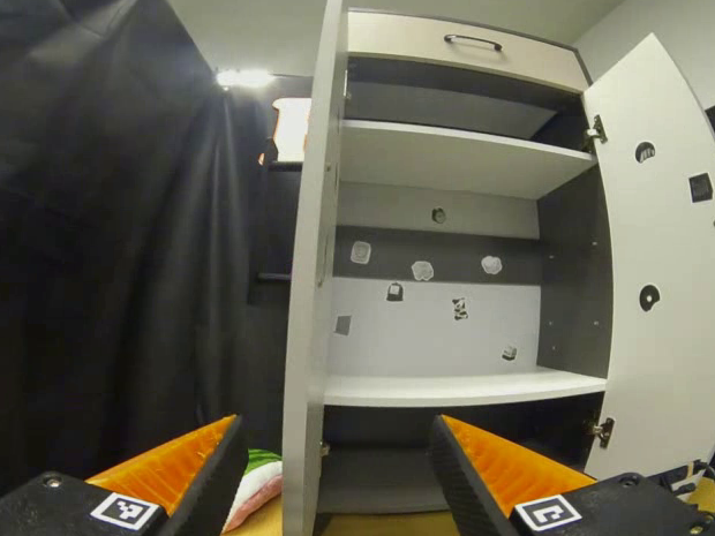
- How far back from the lens is point [577, 65]?
Options: 1.040 meters | 0.314 meters | 0.572 meters
- 0.572 meters
- Is point [550, 393] in front of point [468, 353], as seen from the camera?
Options: Yes | No
- Yes
- Relative to the camera, is point [393, 300] nearer than point [177, 270]?
Options: No | Yes
- Yes
- So how far away from us is point [529, 214] in this picture?
Options: 0.824 meters | 0.184 meters | 0.389 meters
- 0.824 meters
- Distance of point [614, 111] from the lens?
Options: 2.098 meters | 0.226 meters | 0.999 meters | 0.475 meters
- 0.475 meters
- distance point [177, 270] and point [614, 111]
Options: 2.439 meters | 5.297 meters | 1.123 meters | 11.502 meters
- 1.123 meters
